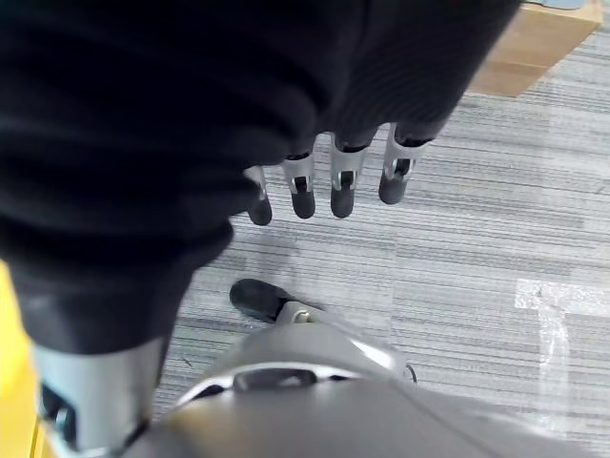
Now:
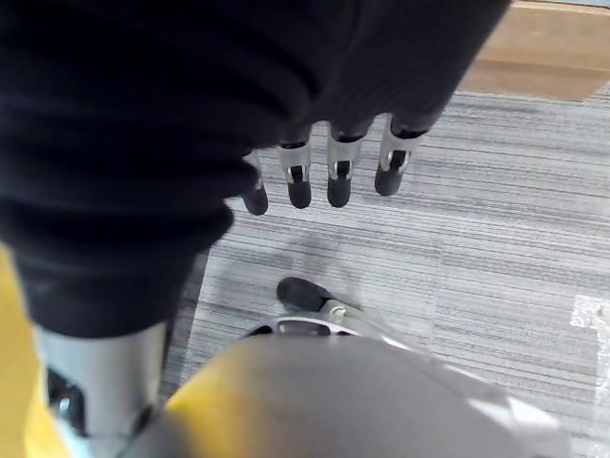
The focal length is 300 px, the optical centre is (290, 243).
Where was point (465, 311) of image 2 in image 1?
[420, 301]
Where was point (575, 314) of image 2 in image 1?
[518, 296]
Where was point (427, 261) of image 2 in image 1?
[382, 254]
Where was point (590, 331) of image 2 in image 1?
[532, 312]
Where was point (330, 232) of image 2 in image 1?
[285, 229]
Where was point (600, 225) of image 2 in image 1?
[536, 212]
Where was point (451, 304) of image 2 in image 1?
[406, 295]
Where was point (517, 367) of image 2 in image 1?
[469, 352]
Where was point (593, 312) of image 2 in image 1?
[533, 294]
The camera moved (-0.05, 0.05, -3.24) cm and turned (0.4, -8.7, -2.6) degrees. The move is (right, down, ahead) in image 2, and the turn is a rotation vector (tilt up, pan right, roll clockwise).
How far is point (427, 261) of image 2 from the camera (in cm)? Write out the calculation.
Same point in image 1: (382, 254)
Lens distortion: small
Corrected for the turn = (382, 254) rotated by (-0.4, 8.7, 2.6) degrees = (434, 262)
Shift in x = 434 - 427 = 7 px, too small to triangulate
Depth ≈ 56.2 cm
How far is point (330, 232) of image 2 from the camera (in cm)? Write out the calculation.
Same point in image 1: (285, 229)
Lens distortion: small
Corrected for the turn = (285, 229) rotated by (-0.4, 8.7, 2.6) degrees = (331, 232)
Shift in x = 331 - 330 = 1 px, too small to triangulate
Depth ≈ 59.8 cm
